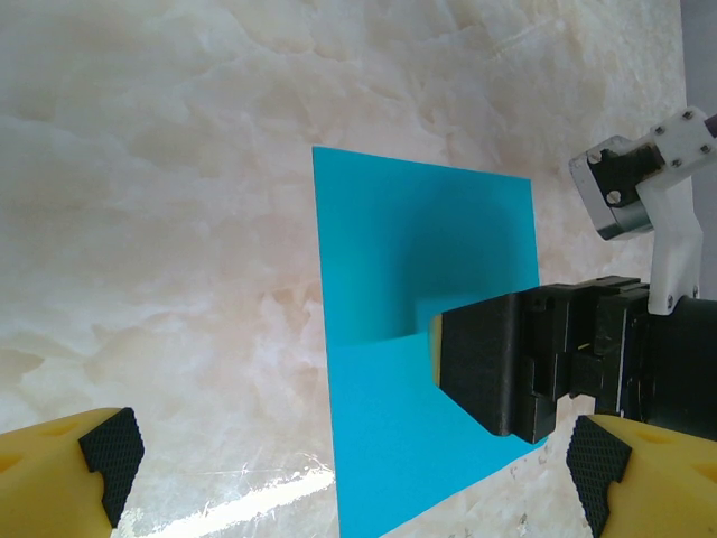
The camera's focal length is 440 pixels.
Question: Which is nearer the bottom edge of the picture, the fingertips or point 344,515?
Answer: Point 344,515.

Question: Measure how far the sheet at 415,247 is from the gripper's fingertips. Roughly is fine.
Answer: 167 mm.

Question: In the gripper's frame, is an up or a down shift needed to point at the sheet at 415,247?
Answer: Down.

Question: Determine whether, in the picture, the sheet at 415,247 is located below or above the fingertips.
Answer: Above.

